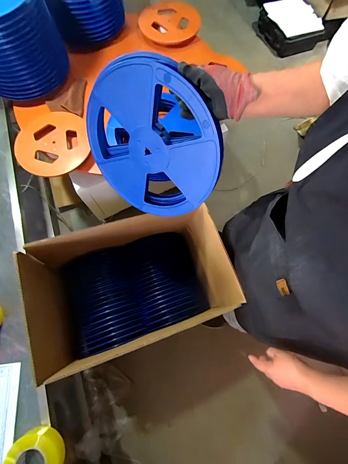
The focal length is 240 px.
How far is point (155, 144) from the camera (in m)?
0.498
